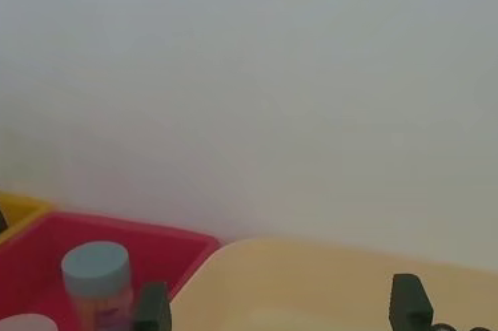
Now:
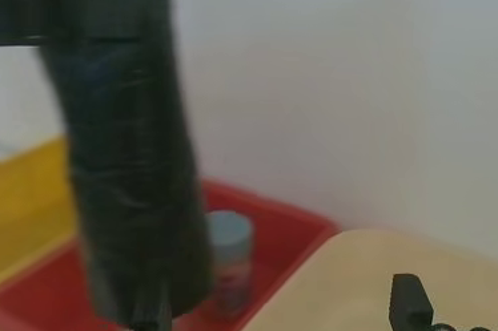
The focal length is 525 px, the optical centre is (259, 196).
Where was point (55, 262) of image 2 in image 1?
out of view
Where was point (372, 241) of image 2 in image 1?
[255, 249]
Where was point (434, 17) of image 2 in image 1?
[281, 20]
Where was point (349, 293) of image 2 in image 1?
[240, 306]
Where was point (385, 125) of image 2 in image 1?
[251, 132]
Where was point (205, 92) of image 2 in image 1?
[64, 119]
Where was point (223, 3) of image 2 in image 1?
[69, 24]
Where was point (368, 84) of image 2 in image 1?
[228, 92]
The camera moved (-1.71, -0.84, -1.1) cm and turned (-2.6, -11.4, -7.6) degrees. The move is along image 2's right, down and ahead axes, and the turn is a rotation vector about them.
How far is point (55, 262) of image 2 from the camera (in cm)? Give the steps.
Match in image 1: out of view, so can't triangulate
Depth ~ 40.5 cm
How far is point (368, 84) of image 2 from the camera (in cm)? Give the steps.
Match in image 1: (228, 92)
Lens distortion: small
Corrected for the turn = (228, 92) rotated by (2.6, 11.4, 7.6) degrees = (349, 69)
Shift in x = 349 - 368 = -19 px
Pixels from centre = 349 - 259 = 90 px
Depth = (focal length * move right - pixels from centre * move ahead) / shift = (525 * (-1.71) - 90 * (-1.1)) / (-19) = (-897.75 - (-99)) / (-19) = -798.75 / (-19) = 42.0 cm
